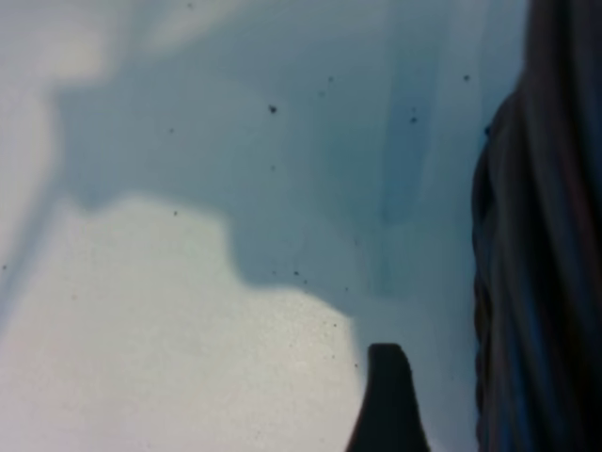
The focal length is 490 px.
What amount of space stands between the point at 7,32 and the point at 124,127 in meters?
0.035

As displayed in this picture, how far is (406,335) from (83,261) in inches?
4.00

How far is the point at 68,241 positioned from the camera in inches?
5.62

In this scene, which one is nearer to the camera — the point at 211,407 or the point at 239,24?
the point at 239,24

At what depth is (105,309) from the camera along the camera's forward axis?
0.150 meters

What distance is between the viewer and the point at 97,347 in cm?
15.3

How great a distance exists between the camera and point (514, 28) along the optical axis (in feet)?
0.421

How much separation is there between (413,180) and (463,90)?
0.090 ft

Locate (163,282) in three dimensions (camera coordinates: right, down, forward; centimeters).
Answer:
(-4.3, 2.1, 14.7)

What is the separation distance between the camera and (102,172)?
137 millimetres

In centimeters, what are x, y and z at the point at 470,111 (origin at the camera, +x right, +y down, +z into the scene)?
(4.5, -2.8, 13.5)

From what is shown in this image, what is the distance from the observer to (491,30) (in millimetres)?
128

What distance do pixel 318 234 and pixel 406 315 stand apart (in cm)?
3.9

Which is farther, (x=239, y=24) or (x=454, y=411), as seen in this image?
(x=454, y=411)

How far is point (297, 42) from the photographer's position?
0.128 m

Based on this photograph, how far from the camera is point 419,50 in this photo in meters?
0.129

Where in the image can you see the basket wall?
(540, 235)
